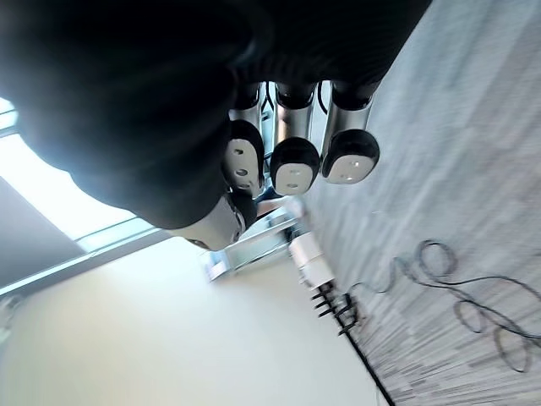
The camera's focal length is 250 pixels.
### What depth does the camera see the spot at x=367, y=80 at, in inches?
3.8 in

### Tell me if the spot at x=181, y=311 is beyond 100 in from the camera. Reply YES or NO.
NO

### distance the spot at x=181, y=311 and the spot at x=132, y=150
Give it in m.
2.264 m

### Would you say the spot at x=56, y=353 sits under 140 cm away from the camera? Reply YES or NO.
NO

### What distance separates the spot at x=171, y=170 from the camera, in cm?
7.9 cm

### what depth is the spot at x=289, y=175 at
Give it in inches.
5.9 in

